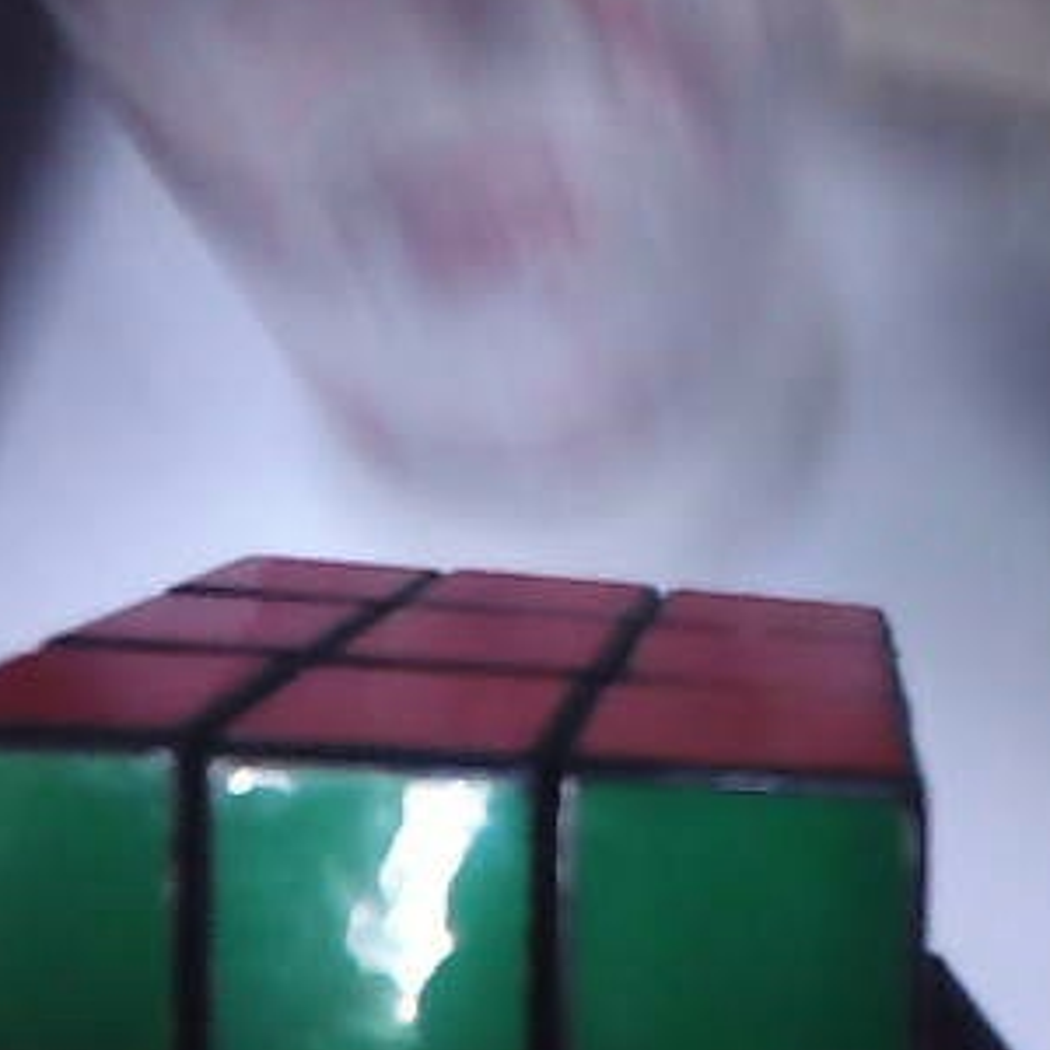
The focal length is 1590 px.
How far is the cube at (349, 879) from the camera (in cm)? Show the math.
Real span ≈ 1.7 cm
Endpoints: (211, 868), (535, 896)
Apparent span = √((535 - 211)² + (896 - 868)²) = 325 px
Depth = focal length × real span / apparent span = 1590 × 1.7 / 325 = 8.3 cm
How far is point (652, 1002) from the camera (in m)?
0.082
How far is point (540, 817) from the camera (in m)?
0.081
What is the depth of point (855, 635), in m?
0.116
